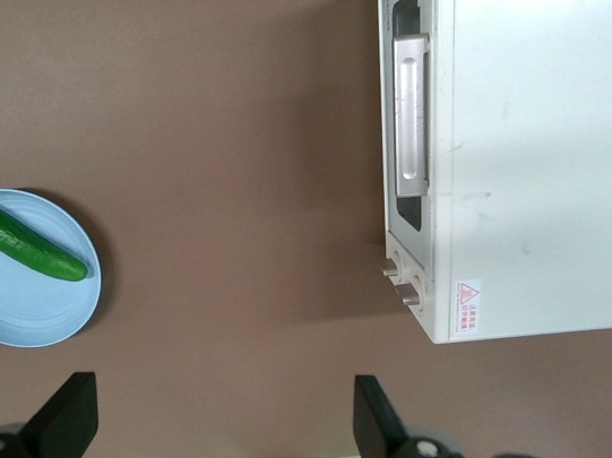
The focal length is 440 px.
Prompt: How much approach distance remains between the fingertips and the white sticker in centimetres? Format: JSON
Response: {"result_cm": 24}

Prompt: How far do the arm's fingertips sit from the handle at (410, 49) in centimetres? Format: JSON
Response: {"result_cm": 30}

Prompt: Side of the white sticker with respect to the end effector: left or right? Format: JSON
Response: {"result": "right"}

